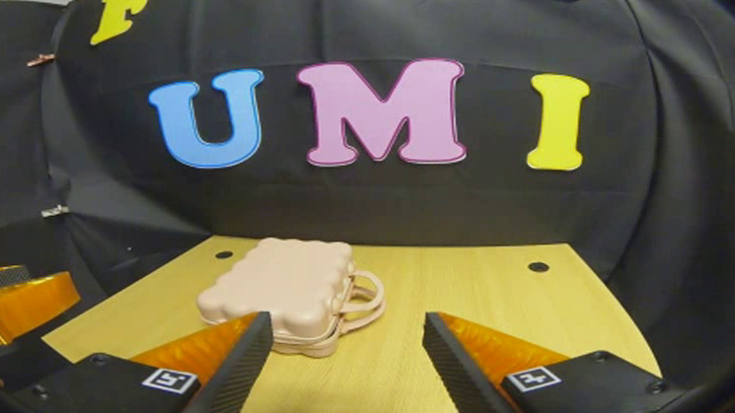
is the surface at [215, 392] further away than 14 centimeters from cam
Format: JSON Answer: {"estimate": false}
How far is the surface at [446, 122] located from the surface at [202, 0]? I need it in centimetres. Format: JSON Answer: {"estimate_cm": 72.9}
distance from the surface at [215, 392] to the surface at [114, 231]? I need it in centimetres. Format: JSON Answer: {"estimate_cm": 104.3}
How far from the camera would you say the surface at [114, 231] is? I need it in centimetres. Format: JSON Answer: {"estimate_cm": 78.3}
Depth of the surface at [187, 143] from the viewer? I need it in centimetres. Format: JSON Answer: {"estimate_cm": 72.8}
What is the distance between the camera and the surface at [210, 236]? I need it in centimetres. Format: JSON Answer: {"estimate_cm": 91.2}
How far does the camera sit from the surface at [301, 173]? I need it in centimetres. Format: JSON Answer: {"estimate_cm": 75.6}
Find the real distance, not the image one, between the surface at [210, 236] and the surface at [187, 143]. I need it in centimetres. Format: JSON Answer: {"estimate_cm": 35.4}
